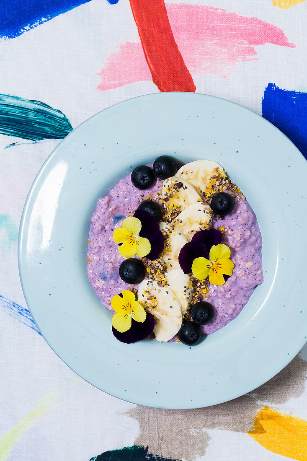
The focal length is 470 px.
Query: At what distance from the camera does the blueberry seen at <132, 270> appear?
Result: Roughly 325 mm.
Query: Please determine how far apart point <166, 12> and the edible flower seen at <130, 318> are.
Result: Roughly 236 mm.
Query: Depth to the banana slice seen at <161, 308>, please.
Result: Roughly 334 mm.
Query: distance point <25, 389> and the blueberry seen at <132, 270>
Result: Roughly 146 mm.
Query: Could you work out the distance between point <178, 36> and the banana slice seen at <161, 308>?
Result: Roughly 210 mm.
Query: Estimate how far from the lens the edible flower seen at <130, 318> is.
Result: Roughly 328 mm.
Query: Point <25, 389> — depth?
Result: Roughly 382 mm.
